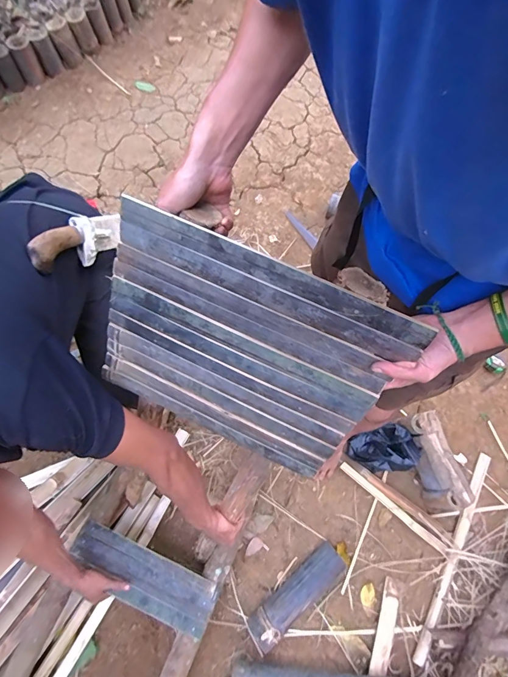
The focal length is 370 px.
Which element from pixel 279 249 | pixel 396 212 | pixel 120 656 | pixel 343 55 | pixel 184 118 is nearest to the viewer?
pixel 343 55

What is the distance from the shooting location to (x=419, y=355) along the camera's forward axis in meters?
0.44

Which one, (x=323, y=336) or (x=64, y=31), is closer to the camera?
(x=323, y=336)

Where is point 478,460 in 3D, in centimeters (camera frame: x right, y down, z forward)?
(76.6, 41.7, 125.1)

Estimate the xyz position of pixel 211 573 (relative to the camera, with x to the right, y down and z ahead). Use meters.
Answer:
(-0.118, 0.646, 1.006)

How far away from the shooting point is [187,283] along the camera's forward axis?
48.1cm

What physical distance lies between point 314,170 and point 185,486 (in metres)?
1.45

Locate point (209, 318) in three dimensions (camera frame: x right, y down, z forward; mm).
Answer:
(-60, -28, 501)

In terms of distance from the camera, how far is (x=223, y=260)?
44.5 cm

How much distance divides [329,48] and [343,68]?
1.8 cm

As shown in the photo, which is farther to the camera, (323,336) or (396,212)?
(323,336)

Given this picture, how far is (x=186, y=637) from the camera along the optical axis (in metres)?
0.94

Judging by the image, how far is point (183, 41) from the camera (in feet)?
6.39

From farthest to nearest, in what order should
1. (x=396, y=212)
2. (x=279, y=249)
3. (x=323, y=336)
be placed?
(x=279, y=249), (x=323, y=336), (x=396, y=212)

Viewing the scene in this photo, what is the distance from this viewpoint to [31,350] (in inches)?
21.11

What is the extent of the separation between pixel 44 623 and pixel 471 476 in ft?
4.30

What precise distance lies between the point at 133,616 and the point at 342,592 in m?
0.61

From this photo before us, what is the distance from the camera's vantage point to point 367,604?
1086mm

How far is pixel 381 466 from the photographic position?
1.16 meters

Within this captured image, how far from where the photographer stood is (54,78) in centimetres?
181.4

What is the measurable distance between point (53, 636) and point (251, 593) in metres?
0.55

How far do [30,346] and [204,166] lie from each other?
366 millimetres

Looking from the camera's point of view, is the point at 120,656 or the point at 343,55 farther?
the point at 120,656
